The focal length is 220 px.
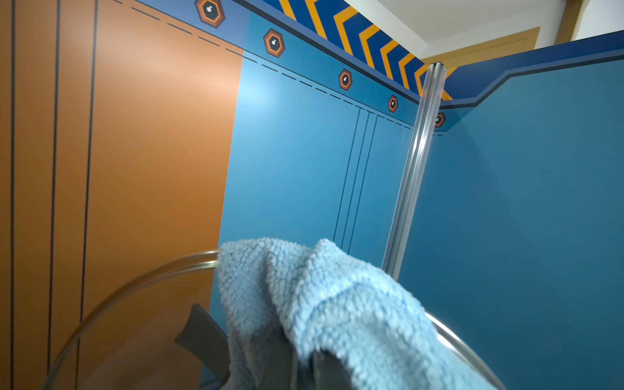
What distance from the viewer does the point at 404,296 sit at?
7.6cm

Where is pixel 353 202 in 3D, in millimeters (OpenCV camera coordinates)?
(142, 31, 648)

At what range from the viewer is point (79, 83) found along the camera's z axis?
12.02 inches

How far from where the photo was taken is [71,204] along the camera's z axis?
32.5cm

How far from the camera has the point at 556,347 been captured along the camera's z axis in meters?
0.461

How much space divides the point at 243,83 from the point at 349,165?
332 millimetres

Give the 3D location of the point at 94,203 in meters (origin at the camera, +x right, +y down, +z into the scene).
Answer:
(-0.327, 0.018, 0.339)

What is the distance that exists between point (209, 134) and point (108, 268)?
0.890 feet

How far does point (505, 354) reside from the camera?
525mm

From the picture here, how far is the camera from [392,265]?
2.508 feet

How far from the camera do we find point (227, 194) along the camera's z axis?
0.446 metres

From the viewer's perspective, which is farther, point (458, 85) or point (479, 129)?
point (458, 85)

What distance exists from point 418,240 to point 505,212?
239 mm

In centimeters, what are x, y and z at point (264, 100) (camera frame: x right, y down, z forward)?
(-8.5, -17.5, 44.9)

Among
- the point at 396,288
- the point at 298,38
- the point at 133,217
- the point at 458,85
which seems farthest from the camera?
the point at 458,85

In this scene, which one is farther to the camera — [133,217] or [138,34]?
[133,217]

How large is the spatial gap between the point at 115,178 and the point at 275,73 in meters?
0.335

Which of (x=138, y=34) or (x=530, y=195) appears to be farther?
(x=530, y=195)

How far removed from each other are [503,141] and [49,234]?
3.050 ft

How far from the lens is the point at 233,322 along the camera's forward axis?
82 millimetres

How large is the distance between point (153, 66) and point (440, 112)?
754 millimetres

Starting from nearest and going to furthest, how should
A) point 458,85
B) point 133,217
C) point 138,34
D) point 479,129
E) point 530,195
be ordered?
point 138,34
point 133,217
point 530,195
point 479,129
point 458,85

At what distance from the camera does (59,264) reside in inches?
13.02
